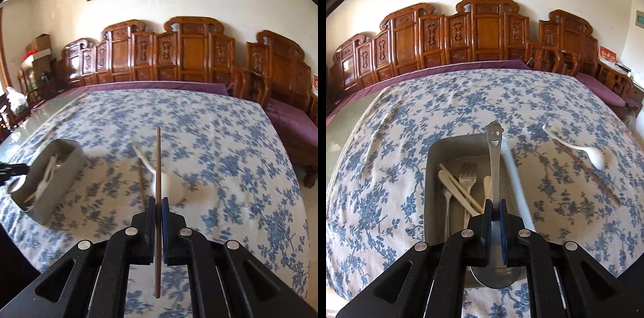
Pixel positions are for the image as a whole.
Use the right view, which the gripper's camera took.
> How far is it from the grey tray @ (x=428, y=171) over to the surface at (x=586, y=230)?
Around 26.0 cm.
> From the camera's point of view, is the grey tray @ (x=428, y=171) more than 9 cm away?
Yes.
> Estimate the distance between the camera and the surface at (x=552, y=221).
Around 19.8 cm.
> Please tell me the depth of the surface at (x=417, y=81) as seen from the camera.
Around 54.7 cm.
> What is the distance between the camera and the surface at (x=511, y=240)?
Around 7.2 cm.
